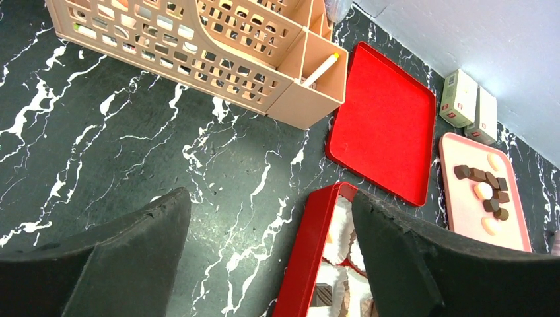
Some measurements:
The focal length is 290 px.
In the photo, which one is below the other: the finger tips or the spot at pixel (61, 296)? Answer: the spot at pixel (61, 296)
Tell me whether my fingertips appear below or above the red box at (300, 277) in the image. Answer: above
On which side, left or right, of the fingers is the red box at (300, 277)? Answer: right
